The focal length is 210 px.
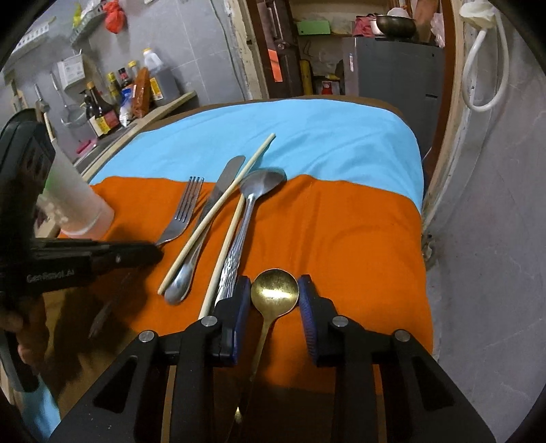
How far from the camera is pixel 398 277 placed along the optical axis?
112 mm

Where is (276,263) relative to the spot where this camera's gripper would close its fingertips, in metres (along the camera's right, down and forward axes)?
(0.002, -0.013, 0.005)

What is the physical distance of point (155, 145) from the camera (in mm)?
275

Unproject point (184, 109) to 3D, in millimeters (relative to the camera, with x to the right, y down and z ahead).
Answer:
(-334, -456, 667)

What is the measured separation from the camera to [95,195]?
18.9 cm

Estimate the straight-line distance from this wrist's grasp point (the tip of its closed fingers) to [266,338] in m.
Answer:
0.035

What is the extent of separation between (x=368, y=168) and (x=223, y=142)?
0.551 feet

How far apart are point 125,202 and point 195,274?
0.168 meters

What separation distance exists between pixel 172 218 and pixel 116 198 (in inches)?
5.31

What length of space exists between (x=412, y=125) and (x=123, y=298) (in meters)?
1.213

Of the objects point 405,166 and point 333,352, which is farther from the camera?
point 405,166

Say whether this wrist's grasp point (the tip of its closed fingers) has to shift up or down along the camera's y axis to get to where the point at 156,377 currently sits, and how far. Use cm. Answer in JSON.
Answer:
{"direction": "down", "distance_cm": 1.7}

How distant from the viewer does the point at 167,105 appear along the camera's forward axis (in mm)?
575

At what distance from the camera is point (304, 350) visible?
97 mm

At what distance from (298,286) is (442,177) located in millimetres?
857

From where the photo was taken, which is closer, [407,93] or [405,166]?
[405,166]

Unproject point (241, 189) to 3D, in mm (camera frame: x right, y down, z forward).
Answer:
(-25, -32, 176)

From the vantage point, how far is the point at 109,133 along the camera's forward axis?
60.2cm

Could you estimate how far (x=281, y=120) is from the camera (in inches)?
9.10

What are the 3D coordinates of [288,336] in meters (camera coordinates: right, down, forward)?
(0.009, 0.059, 0.104)

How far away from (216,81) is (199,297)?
2.427ft

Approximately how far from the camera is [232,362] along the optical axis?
0.206 feet

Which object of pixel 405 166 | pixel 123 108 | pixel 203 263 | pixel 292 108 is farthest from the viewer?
pixel 123 108

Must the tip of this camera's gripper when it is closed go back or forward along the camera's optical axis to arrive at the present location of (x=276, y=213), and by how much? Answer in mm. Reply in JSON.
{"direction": "forward", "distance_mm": 31}

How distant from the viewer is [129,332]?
0.111 metres

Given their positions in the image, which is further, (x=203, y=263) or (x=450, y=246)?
(x=450, y=246)

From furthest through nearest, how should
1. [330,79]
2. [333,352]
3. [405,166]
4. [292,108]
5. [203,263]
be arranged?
[330,79] > [292,108] > [405,166] > [203,263] > [333,352]
